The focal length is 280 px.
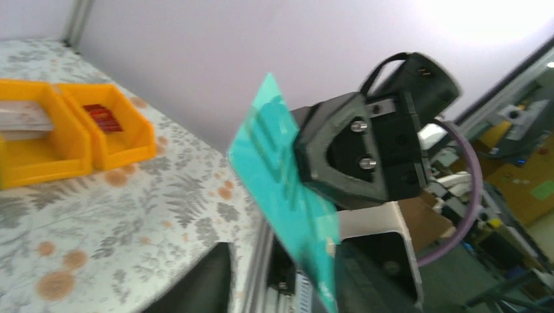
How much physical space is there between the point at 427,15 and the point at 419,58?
22.95 inches

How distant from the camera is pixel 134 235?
0.49 m

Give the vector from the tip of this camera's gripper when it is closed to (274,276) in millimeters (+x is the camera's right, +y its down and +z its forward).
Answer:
(-11, 225, 507)

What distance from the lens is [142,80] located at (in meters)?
0.83

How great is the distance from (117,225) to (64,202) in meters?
0.09

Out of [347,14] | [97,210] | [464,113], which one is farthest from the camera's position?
[464,113]

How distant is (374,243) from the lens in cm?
17.0

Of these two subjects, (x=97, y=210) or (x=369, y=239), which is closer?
(x=369, y=239)

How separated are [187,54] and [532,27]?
867 mm

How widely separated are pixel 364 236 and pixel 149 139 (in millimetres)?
536

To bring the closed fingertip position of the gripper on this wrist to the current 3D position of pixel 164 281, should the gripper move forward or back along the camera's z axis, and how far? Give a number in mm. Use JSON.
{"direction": "back", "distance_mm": 23}

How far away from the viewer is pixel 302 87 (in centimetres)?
79.8

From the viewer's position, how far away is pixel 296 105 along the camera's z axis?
2.706 feet

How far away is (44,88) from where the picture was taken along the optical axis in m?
0.49

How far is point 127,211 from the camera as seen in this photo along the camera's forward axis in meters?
0.51

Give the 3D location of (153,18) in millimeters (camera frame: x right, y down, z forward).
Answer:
(-333, -366, 748)

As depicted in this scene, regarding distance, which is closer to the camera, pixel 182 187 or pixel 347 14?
pixel 182 187

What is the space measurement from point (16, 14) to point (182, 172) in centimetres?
48.8

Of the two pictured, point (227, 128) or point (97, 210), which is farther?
point (227, 128)

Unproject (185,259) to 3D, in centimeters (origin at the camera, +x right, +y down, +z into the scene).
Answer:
(-2.8, 3.2, 8.7)

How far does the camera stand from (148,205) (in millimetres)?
547

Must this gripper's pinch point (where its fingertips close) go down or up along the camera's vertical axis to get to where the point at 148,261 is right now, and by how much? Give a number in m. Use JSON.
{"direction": "down", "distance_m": 0.141}

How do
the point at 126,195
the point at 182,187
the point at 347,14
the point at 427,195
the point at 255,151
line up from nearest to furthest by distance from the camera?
the point at 255,151
the point at 126,195
the point at 182,187
the point at 347,14
the point at 427,195

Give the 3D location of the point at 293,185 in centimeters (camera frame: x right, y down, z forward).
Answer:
(0.6, 1.1, 10.1)

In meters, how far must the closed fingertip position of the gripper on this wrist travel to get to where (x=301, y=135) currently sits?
0.05

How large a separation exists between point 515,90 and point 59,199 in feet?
3.29

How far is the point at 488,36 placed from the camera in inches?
27.21
